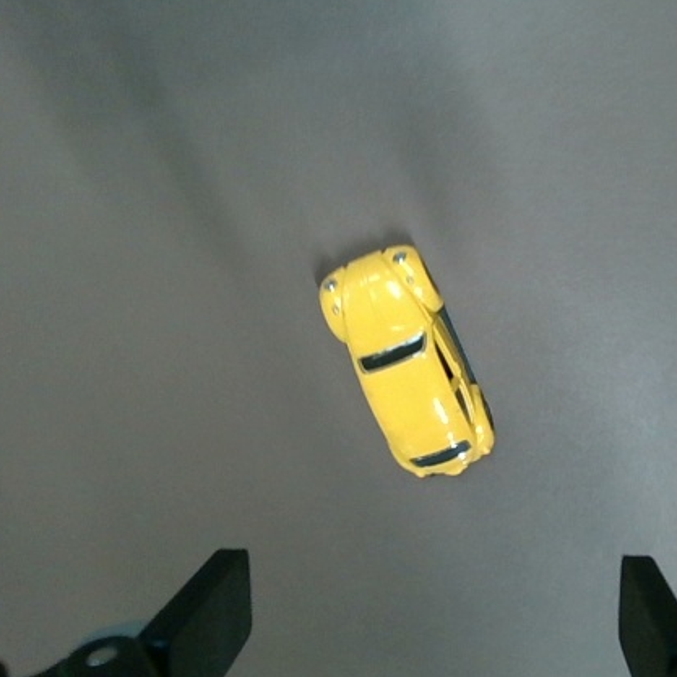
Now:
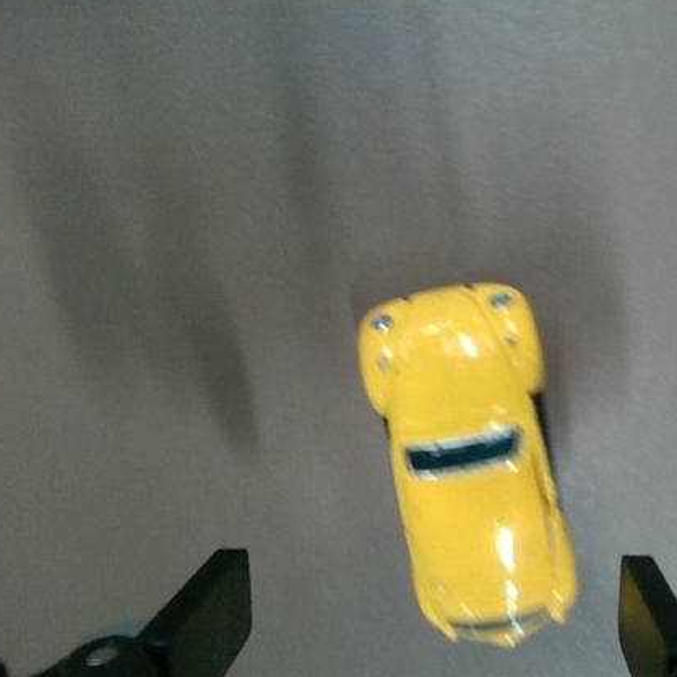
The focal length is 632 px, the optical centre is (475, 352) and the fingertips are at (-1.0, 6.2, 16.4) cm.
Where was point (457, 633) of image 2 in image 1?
[420, 470]
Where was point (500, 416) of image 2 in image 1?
[412, 328]
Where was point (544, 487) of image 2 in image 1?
[450, 367]
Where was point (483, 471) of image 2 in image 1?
[407, 363]
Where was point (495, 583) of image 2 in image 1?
[436, 433]
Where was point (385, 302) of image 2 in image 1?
[332, 271]
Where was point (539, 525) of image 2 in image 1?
[449, 389]
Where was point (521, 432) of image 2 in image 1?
[426, 335]
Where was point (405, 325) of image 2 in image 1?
[344, 284]
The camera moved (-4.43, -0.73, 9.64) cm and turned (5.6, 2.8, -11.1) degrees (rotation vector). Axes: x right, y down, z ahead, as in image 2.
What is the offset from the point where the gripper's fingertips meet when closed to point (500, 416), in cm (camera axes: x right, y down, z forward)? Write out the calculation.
In image 1: (412, 328)
Lens distortion: small
Corrected for the turn = (412, 328) rotated by (-5.6, -2.8, 11.1) degrees = (381, 375)
Parallax in x = 381 - 500 = -119 px
Pixels from centre = 381 - 475 = -94 px
Depth = (focal length × move right - pixels from centre × move ahead) / parallax = (632 × (-4.43) - (-94) × 9.64) / (-119) = (-2799.76 - (-906.16)) / (-119) = -1893.6 / (-119) = 15.9 cm
Right of the camera = (x - centre x) × depth / focal length = (500 - 475) × 15.9 / 632 = 0.6 cm
Down from the camera = (y - centre y) × depth / focal length = (416 - 352) × 15.9 / 632 = 1.6 cm
Offset = (right, down, depth) - fingertips = (0.6, 1.6, 15.9) - (-1.0, 6.2, 16.4) = (1.6, -4.6, -0.5) cm
Between the fingers? no
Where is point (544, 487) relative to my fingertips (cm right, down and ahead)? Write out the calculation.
In image 1: (450, 367)
Lens distortion: small
Corrected for the turn = (450, 367) rotated by (-5.6, -2.8, 11.1) degrees = (410, 421)
Parallax in x = 410 - 544 = -134 px
Pixels from centre = 410 - 475 = -65 px
Depth = (focal length × move right - pixels from centre × move ahead) / parallax = (632 × (-4.43) - (-65) × 9.64) / (-134) = (-2799.76 - (-626.6)) / (-134) = -2173.16 / (-134) = 16.2 cm
Right of the camera = (x - centre x) × depth / focal length = (544 - 475) × 16.2 / 632 = 1.8 cm
Down from the camera = (y - centre y) × depth / focal length = (487 - 352) × 16.2 / 632 = 3.5 cm
Offset = (right, down, depth) - fingertips = (1.8, 3.5, 16.2) - (-1.0, 6.2, 16.4) = (2.8, -2.7, -0.2) cm
Between the fingers? no
